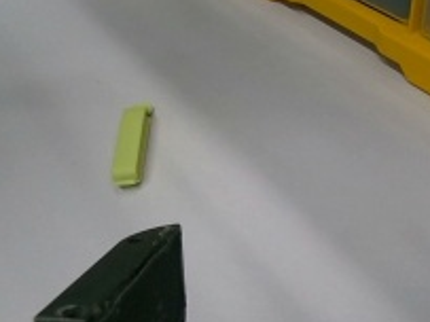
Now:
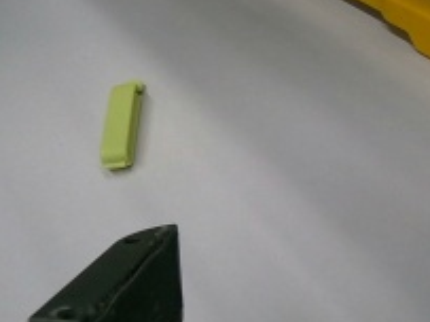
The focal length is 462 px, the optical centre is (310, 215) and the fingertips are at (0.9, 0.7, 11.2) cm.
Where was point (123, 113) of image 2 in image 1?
[133, 135]
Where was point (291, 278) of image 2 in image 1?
[288, 287]
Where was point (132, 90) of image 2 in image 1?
[142, 112]
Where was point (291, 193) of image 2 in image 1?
[289, 210]
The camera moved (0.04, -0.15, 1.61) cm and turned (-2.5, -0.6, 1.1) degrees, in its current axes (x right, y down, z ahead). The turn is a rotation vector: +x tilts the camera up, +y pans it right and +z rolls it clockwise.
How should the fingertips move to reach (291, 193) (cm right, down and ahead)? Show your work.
Same point in image 1: (289, 210)
Lens distortion: small
With the camera's turn undone = (289, 210) rotated by (2.5, 0.6, -1.1) degrees = (294, 190)
Disparity in x = 294 − 291 = 3 px, too small to triangulate
Depth ≈ 21.1 cm
Right of the camera = (x − centre x) × depth ÷ focal length = (291 − 310) × 21.1 ÷ 462 = -0.9 cm
Down from the camera = (y − centre y) × depth ÷ focal length = (193 − 215) × 21.1 ÷ 462 = -1.0 cm
From the fingertips = (right, down, depth) − fingertips = (-0.9, -1.0, 21.1) − (0.9, 0.7, 11.2) = (-1.8, -1.7, 9.9) cm
Is that point where the fingertips would close? no
